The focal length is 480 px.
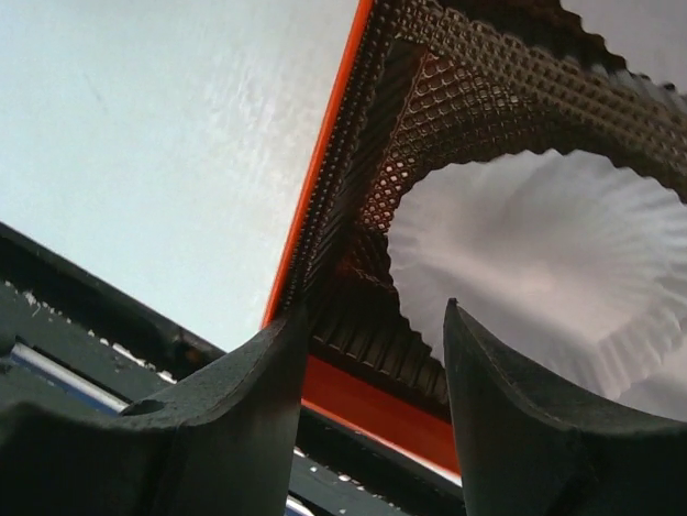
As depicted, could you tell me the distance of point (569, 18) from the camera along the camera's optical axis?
125mm

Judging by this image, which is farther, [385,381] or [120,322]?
[120,322]

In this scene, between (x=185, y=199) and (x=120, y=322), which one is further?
(x=120, y=322)

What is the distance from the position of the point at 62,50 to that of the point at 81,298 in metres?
0.13

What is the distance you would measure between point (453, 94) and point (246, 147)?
0.08 metres

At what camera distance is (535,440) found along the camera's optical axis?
0.06 metres

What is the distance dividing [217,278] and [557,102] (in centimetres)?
15.3

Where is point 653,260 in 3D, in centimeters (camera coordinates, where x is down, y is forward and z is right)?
(0.1, 14.9, 10.3)

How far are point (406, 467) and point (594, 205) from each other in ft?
0.57

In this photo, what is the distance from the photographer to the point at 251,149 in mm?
174

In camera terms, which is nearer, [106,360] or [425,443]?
[425,443]

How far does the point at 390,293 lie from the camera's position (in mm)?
186

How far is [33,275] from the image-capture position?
0.26 metres

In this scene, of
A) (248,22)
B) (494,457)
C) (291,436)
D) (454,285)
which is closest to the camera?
(494,457)

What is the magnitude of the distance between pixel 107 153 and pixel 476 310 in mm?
159

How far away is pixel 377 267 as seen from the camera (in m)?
0.18

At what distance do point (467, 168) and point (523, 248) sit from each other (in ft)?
0.11

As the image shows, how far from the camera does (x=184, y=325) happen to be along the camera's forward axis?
0.778 ft

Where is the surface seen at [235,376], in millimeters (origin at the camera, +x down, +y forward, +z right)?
(22, 90, -20)

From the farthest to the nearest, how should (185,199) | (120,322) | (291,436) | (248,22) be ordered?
1. (120,322)
2. (185,199)
3. (248,22)
4. (291,436)

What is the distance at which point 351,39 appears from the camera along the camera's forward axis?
0.415 ft

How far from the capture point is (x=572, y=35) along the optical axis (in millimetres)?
127

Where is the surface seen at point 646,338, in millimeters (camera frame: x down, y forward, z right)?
(29, 162, 110)
